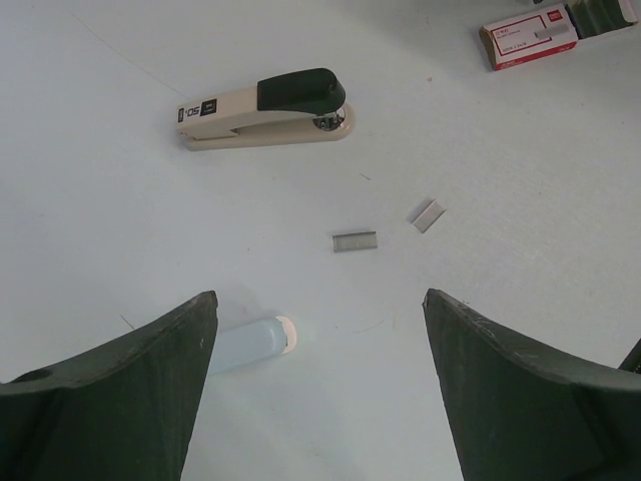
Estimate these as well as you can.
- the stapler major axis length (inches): 5.6
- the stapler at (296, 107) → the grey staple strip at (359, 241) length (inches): 4.5
